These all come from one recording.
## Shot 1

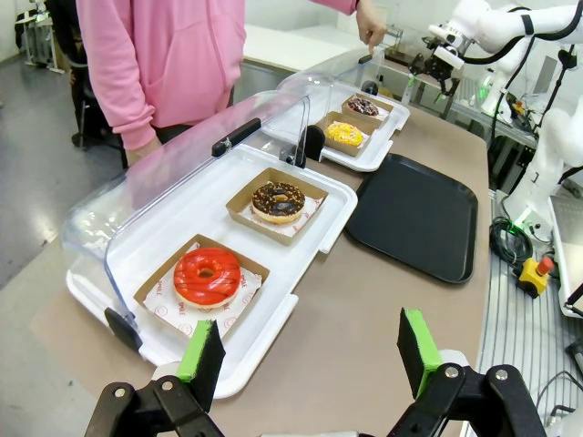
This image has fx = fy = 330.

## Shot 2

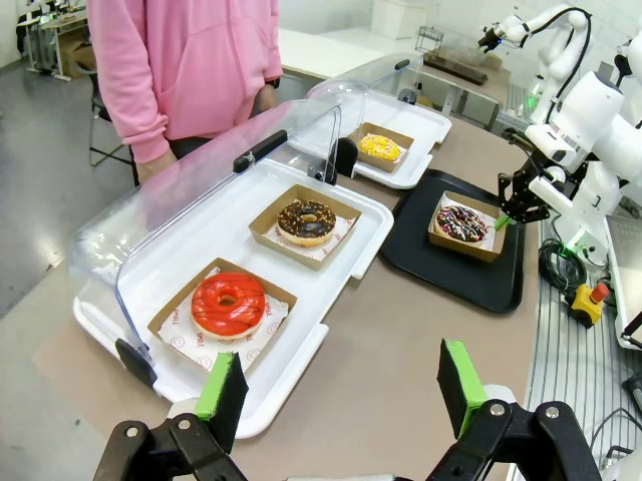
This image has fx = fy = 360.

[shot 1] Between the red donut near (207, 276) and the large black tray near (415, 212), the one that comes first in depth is the red donut.
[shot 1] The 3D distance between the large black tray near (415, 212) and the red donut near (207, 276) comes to 43.1 cm.
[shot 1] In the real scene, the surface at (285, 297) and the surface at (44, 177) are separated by 228.4 cm, point to point.
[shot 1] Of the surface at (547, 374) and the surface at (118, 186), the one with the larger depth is the surface at (547, 374).
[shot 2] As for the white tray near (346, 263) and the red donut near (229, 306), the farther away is the white tray.
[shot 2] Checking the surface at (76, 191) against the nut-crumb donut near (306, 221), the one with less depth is the nut-crumb donut near (306, 221).
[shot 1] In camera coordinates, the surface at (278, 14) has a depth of 194.6 cm.
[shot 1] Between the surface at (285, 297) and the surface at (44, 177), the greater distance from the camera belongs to the surface at (44, 177).
